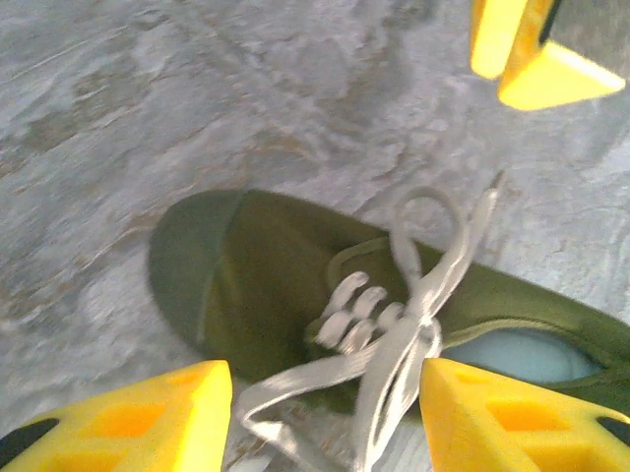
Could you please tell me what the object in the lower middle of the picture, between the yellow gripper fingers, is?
It is an olive-green shoe with pale laces.
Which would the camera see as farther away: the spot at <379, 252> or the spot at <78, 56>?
the spot at <78, 56>
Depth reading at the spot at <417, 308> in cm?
16.1 centimetres
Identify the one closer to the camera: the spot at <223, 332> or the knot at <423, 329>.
the knot at <423, 329>
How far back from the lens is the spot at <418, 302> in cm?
16.3 centimetres
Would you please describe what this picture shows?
An olive-green shoe with pale laces tied in a bow lies on a grey, stone-patterned surface, with yellow gripper fingers visible at the edges of the view.
